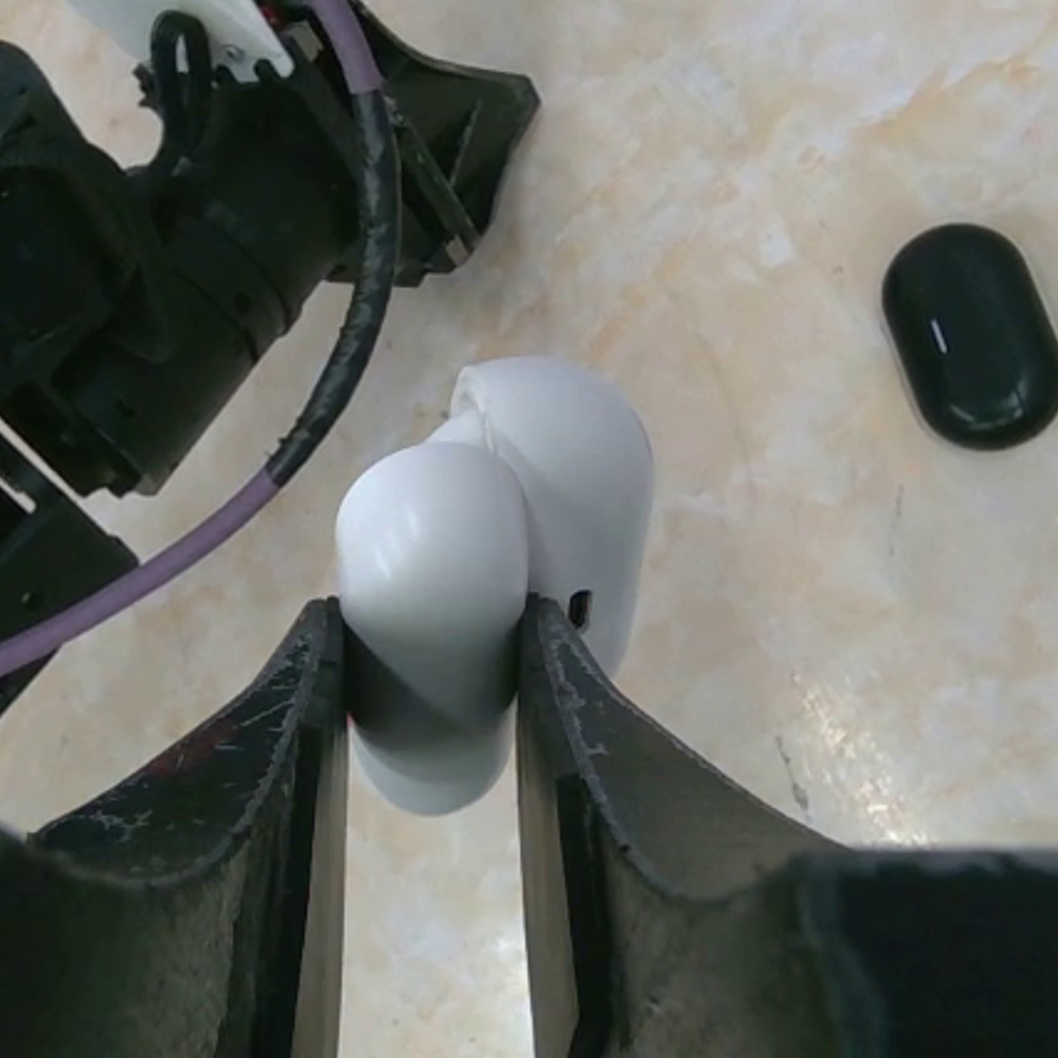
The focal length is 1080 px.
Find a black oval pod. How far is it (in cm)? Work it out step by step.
Location: (974, 338)
Opposite edges: (931, 228), (1014, 443)
Apparent span = sqrt((1014 - 931)**2 + (443 - 228)**2) = 230 px
Real span ~ 6.6 cm
Distance from the camera = focal length * real span / apparent span = 1080 * 6.6 / 230 = 31.0 cm
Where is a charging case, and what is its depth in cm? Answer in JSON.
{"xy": [551, 476], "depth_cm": 13.6}
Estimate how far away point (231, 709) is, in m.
0.106
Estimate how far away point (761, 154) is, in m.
0.359
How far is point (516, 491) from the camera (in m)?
0.130
